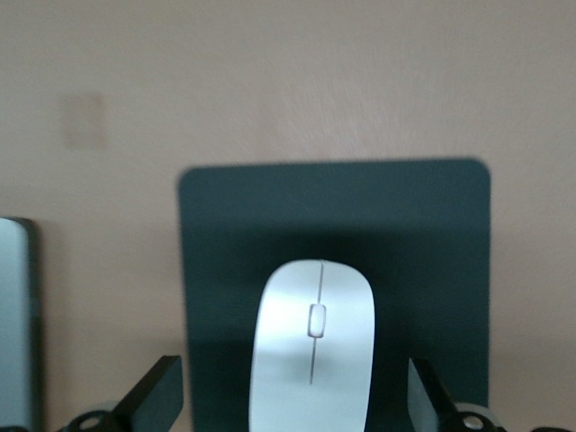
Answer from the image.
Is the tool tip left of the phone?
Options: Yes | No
No
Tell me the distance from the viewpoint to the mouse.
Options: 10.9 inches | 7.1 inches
7.1 inches
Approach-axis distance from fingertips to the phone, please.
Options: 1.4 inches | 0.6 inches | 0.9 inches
1.4 inches
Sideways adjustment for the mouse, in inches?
right: 0.3 inches
